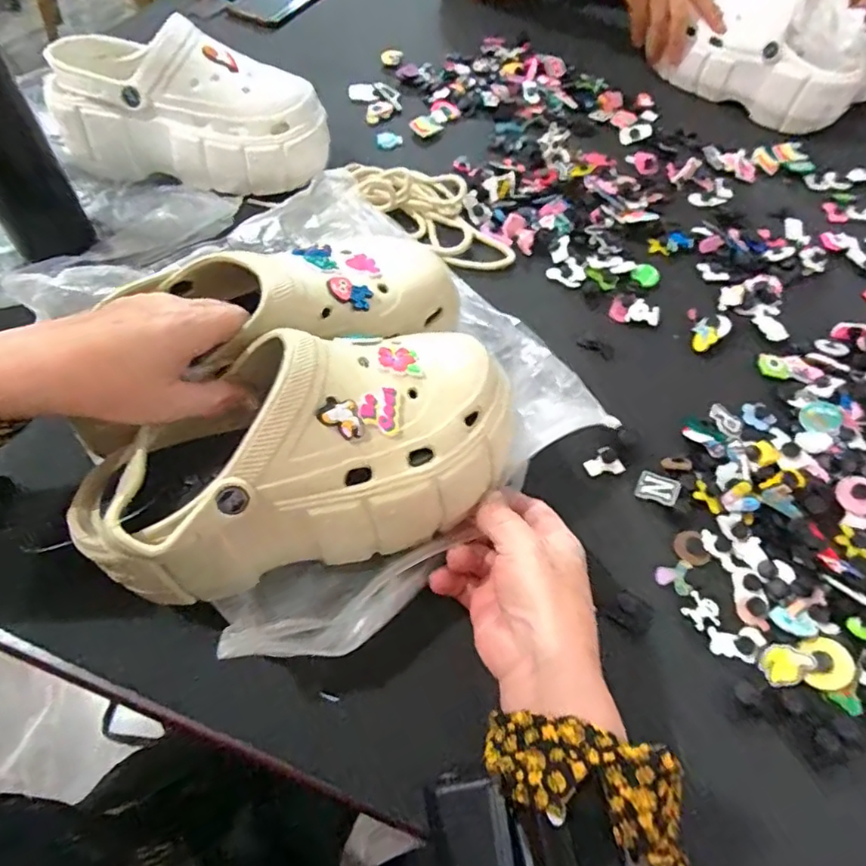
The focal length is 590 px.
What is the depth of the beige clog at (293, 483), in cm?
33.5
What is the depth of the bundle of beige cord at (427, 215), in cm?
54.9
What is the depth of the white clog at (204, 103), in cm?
54.4
